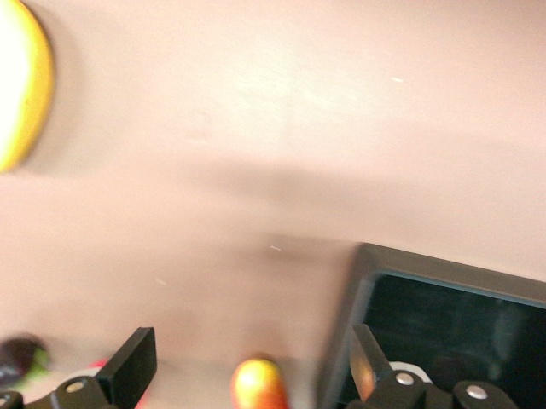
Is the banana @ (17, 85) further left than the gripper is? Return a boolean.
True
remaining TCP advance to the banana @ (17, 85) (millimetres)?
179 millimetres
